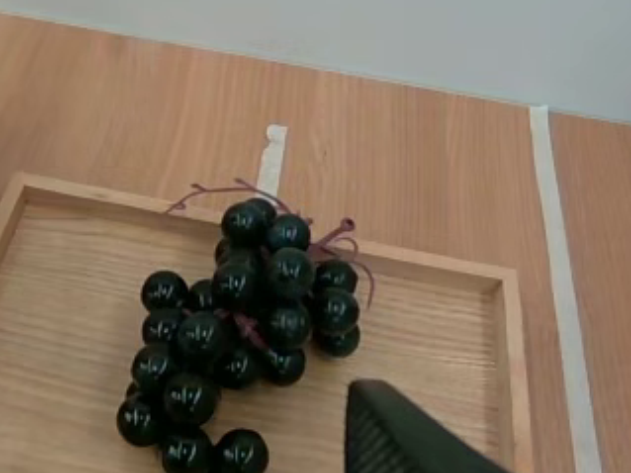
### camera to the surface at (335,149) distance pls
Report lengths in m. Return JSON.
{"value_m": 0.454}

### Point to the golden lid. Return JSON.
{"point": null}

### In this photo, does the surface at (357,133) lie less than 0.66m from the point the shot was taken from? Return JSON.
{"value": true}

